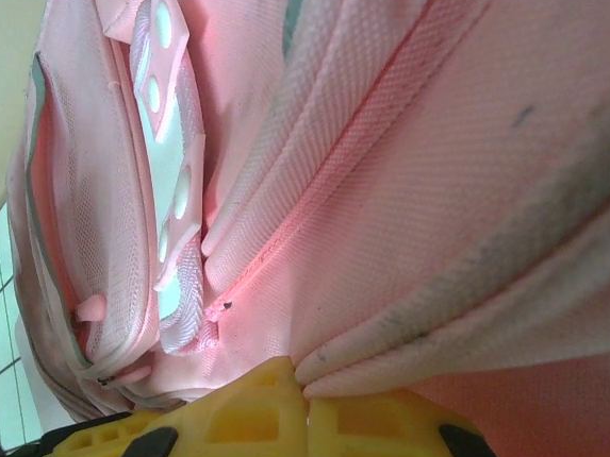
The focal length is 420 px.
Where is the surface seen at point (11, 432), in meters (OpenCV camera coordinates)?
(-0.378, 0.263, 0.528)

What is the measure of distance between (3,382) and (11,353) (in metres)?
0.057

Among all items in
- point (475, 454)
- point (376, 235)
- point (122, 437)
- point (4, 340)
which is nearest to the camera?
point (475, 454)

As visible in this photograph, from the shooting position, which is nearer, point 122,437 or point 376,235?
point 376,235

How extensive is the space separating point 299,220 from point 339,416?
42 mm

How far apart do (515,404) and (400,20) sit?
2.74 inches

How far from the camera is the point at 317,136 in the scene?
7.9cm

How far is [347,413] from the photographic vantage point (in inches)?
2.69

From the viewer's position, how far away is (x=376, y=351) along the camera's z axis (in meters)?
0.068

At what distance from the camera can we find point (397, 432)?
63 mm

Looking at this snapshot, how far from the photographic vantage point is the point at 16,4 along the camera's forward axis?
1.103ft

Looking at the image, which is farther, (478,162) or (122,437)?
(122,437)

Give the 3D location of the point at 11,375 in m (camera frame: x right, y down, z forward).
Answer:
(-0.378, 0.190, 0.527)

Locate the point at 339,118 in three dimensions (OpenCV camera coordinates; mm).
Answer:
(6, -20, 77)

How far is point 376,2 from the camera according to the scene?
0.065 meters

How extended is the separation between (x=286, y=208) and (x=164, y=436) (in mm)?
50

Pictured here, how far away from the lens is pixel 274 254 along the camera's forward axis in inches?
4.05

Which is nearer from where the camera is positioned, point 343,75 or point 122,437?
point 343,75

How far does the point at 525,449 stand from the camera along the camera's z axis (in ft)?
0.260

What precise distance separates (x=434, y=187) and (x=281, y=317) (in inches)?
2.14

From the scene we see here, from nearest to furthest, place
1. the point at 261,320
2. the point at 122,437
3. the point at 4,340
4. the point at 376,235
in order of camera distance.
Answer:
the point at 376,235
the point at 261,320
the point at 122,437
the point at 4,340

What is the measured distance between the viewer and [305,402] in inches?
2.78

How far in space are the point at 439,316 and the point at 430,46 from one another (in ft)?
0.141
